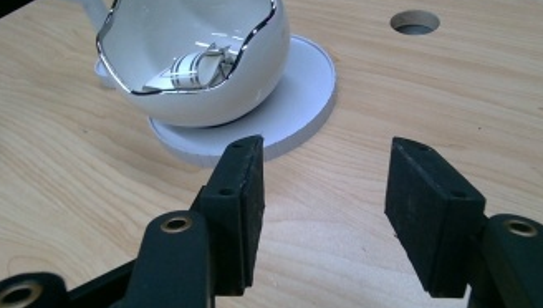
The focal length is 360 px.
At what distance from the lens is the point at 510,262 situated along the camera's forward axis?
0.189ft

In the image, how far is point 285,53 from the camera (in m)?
0.259

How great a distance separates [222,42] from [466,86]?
0.688ft

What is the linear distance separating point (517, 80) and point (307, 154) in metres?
0.187

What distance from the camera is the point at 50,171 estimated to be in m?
0.314

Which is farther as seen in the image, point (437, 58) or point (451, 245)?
point (437, 58)

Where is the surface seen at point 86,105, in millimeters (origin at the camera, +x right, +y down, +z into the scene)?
(-181, -48, 367)

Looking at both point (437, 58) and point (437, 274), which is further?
point (437, 58)

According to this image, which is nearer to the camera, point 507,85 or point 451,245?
point 451,245

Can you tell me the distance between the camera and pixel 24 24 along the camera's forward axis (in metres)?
0.523

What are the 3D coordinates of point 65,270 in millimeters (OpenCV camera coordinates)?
(-136, 77, 247)

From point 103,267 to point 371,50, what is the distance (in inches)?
11.36

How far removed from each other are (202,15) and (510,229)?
29.8cm

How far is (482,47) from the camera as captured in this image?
0.318m

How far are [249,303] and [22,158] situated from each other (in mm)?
255

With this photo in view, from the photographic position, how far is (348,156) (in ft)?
0.864

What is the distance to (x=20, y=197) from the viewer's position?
0.984 feet

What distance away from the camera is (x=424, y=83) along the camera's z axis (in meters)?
0.299

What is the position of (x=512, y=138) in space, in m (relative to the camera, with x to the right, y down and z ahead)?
(0.174, -0.011, 0.247)

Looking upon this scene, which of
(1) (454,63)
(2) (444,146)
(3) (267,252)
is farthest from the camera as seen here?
(1) (454,63)

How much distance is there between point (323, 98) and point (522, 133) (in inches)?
5.86

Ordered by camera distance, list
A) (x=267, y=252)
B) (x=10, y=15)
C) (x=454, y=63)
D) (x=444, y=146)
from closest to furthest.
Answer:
(x=267, y=252)
(x=444, y=146)
(x=454, y=63)
(x=10, y=15)

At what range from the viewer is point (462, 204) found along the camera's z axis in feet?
0.230
